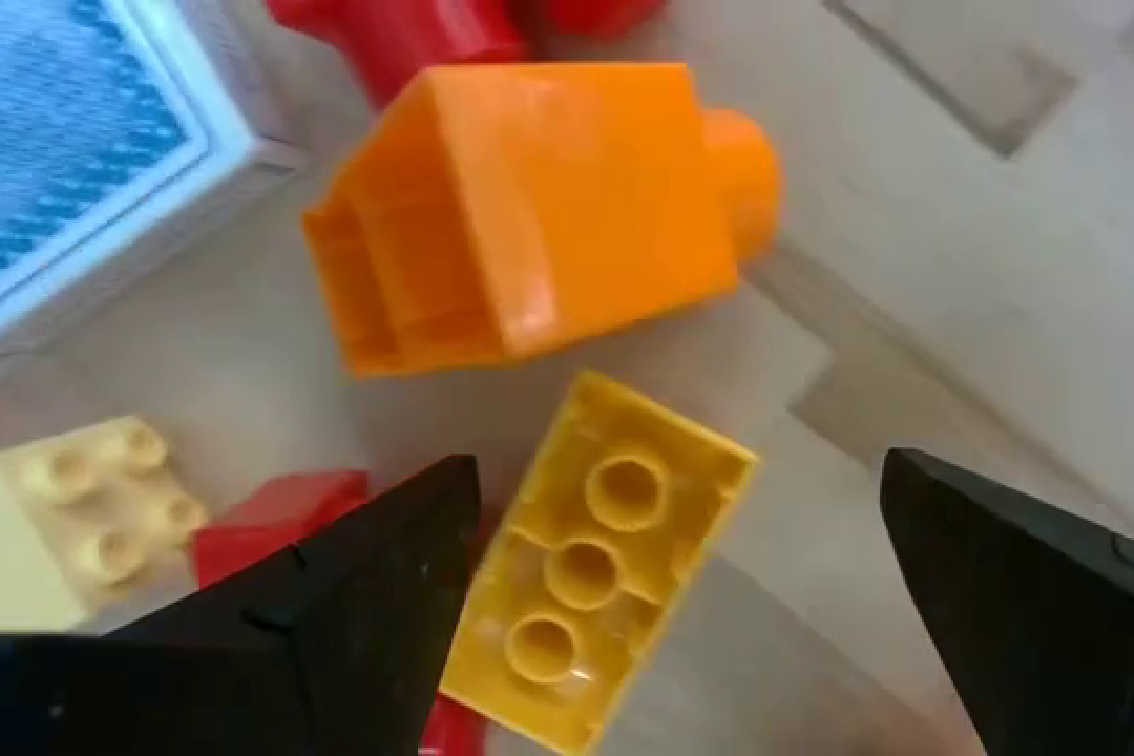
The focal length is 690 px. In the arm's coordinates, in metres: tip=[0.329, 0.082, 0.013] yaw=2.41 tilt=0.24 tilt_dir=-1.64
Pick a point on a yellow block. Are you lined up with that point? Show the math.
Yellow block: pixel (593, 557)
Going straight down, the gripper lands at: (699, 486)
Gap right in the image ≈ -0.018 m
Gap up in the image ≈ -0.013 m
Image right, in the arm's axes = (cos(yaw), sin(yaw)) = (cos(2.41), sin(2.41)) = (-0.744, 0.668)
Image up, in the arm's axes = (-sin(yaw), cos(yaw)) = (-0.668, -0.744)
Move = gap right * image right + gap up * image up = -0.018 * (-0.744, 0.668) + (-0.013) * (-0.668, -0.744) = (0.022, -0.002) m
Goal = tip + move = (0.329, 0.082) + (0.022, -0.002) = (0.351, 0.080) m
Distance to move = sqrt(0.022^2 + (-0.002)^2) = 0.022 m
Lined up (within 0.02 m)? 0.022 >= 0.02, so no
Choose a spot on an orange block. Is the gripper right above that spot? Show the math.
Orange block: pixel (532, 211)
Going straight down, the gripper lands at: (699, 486)
Gap right in the image ≈ -0.018 m
Gap up in the image ≈ 0.042 m
Image right, in the arm's axes = (cos(yaw), sin(yaw)) = (cos(2.41), sin(2.41)) = (-0.744, 0.668)
Image up, in the arm's axes = (-sin(yaw), cos(yaw)) = (-0.668, -0.744)
Move = gap right * image right + gap up * image up = -0.018 * (-0.744, 0.668) + 0.042 * (-0.668, -0.744) = (-0.015, -0.043) m
Goal = tip + move = (0.329, 0.082) + (-0.015, -0.043) = (0.314, 0.039) m
Distance to move = sqrt((-0.015)^2 + (-0.043)^2) = 0.046 m
Lined up (within 0.02 m)? 0.046 >= 0.02, so no
